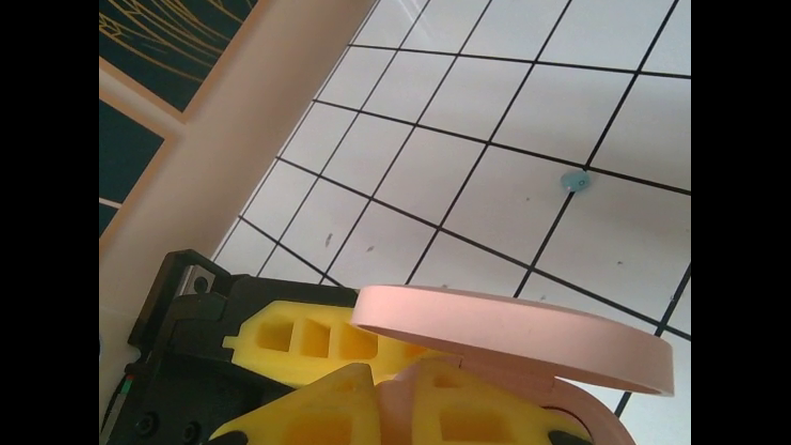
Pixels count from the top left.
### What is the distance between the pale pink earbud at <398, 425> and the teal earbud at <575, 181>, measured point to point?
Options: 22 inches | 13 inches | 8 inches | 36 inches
13 inches

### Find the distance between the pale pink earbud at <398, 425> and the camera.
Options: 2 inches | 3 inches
3 inches

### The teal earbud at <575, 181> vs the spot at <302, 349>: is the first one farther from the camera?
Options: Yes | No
Yes

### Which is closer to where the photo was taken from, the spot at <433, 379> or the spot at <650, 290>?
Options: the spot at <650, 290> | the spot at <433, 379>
the spot at <433, 379>

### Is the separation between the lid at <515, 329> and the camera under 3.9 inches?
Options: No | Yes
Yes

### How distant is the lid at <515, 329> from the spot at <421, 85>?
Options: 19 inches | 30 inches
19 inches

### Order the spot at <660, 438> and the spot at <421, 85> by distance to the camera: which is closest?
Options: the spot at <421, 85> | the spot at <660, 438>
the spot at <660, 438>

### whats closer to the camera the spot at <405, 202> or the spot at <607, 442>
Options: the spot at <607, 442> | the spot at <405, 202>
the spot at <607, 442>

